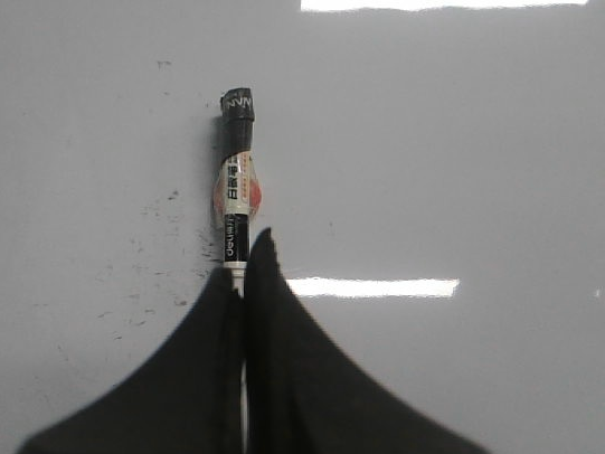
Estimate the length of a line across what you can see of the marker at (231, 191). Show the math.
Actual span ≈ 2.8 cm
Opposite edges: (215, 191), (260, 191)
Span in pixels = 260 - 215 = 45 px
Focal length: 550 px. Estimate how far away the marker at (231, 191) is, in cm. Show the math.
Distance = focal length × actual span / span in pixels = 550 × 2.8 / 45 = 34.2 cm
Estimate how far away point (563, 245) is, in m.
0.350
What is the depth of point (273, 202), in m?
0.353
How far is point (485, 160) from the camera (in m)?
0.363
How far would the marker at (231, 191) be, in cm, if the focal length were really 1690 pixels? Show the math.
Distance = focal length × actual span / span in pixels = 1690 × 2.8 / 45 = 105.2 cm
